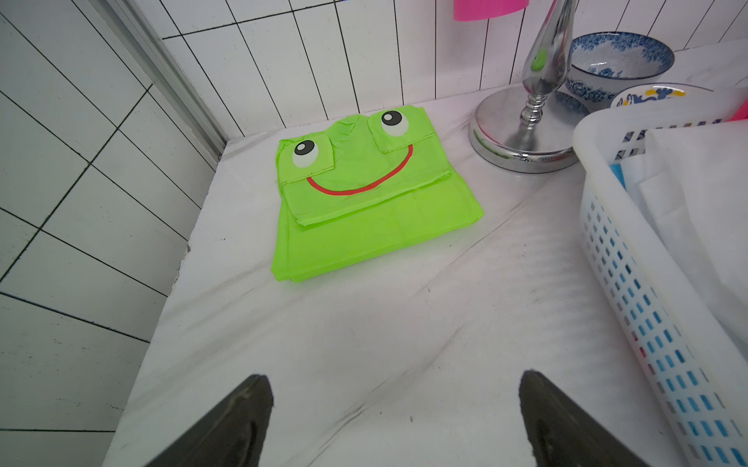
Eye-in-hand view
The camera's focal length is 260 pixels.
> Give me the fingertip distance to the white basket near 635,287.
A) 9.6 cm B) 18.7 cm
B)
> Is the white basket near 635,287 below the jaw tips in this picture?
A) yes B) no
B)
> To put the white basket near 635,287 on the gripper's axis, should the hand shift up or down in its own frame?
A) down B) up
A)
